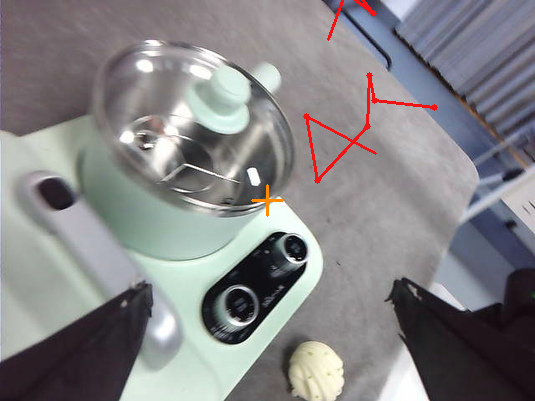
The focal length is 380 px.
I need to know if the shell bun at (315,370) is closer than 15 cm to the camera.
No.
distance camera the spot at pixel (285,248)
36.0 cm.
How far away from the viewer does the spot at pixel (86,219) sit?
22.7 cm.
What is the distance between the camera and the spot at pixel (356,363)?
42.5 cm.
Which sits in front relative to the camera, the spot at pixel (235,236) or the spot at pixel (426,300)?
The spot at pixel (426,300).
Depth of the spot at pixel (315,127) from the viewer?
61.3 cm.
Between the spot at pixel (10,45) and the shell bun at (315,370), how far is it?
46.1 cm.
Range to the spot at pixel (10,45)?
40.8 cm.
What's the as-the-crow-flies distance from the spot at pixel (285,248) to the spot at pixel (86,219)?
18.4 cm.
